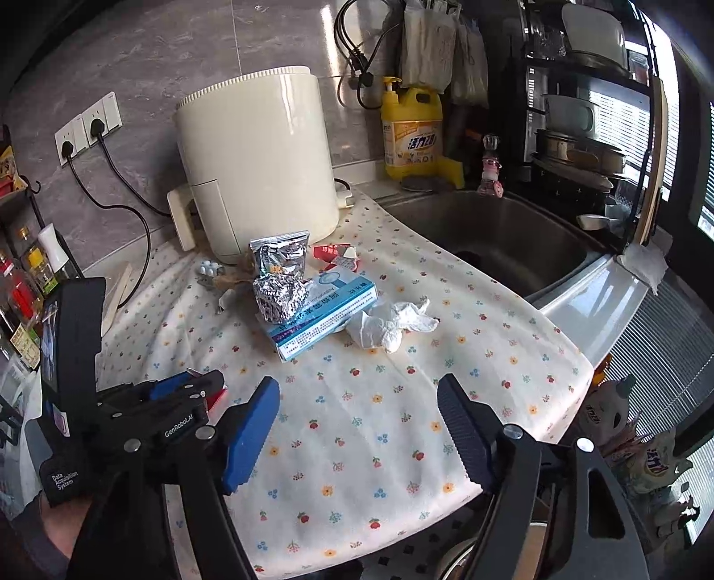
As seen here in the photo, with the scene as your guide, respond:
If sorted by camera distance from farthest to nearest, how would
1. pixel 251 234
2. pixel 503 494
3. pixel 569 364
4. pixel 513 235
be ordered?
pixel 513 235 → pixel 251 234 → pixel 569 364 → pixel 503 494

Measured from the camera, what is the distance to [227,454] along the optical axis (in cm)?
6.7

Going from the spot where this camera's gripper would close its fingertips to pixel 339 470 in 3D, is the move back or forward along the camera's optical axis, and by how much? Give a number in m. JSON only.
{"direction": "forward", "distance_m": 0.035}

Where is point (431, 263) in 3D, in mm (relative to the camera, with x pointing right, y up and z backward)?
(87, 50, -309)

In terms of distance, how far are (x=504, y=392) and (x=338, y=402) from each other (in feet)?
0.43

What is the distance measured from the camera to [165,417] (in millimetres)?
110

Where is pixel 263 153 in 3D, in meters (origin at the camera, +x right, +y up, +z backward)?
(-0.110, 0.179, -0.274)

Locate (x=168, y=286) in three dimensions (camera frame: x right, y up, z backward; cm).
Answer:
(-30.3, 3.1, -36.6)

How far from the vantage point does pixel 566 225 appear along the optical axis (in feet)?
1.26

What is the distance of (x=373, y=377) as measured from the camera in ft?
0.72

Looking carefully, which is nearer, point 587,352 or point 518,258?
point 587,352

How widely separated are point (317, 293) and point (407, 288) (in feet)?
0.31

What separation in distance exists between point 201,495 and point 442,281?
0.28 m

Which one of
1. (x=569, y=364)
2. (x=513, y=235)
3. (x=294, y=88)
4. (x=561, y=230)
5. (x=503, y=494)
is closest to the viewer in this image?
(x=503, y=494)

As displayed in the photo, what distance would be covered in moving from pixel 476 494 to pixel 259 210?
371mm

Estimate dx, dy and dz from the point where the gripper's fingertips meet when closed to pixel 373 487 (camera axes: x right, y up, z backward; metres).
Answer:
(0.010, -0.084, -0.023)

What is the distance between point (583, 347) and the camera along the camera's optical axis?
0.21 m

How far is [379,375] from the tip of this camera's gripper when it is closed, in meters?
0.10

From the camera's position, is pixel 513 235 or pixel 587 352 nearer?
pixel 587 352

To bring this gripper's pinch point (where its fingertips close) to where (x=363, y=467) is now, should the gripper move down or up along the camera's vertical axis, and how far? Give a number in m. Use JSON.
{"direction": "down", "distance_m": 0.074}

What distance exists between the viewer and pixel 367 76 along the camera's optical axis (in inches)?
16.44

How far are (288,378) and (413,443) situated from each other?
0.12m

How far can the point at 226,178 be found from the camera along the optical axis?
278 mm

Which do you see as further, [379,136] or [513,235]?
[379,136]

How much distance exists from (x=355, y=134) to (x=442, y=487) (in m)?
0.63

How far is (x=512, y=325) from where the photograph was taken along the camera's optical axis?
230mm

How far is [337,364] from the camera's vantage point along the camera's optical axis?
0.23 meters
